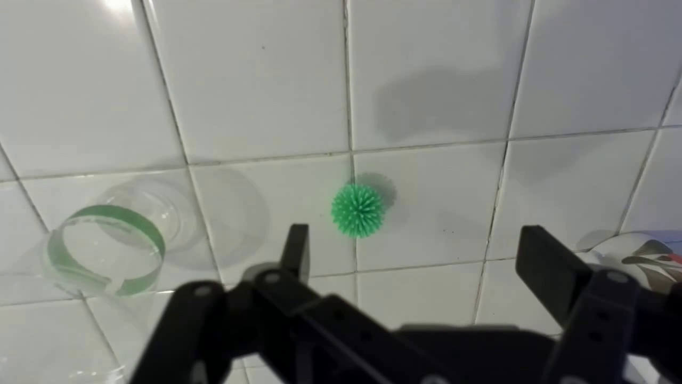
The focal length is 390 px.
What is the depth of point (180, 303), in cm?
10.2
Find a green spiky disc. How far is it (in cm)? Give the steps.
Position in the image: (356, 204)
Opposite edges: (331, 209), (383, 212)
Size in the image = √((383 − 331)² + (212 − 209)²) = 52 px
Actual size ≈ 3.8 cm
Distance from the camera = focal length × actual size / size in the image = 390 × 3.8 / 52 = 28.5 cm
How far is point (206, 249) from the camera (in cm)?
30.5
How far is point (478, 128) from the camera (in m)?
0.27
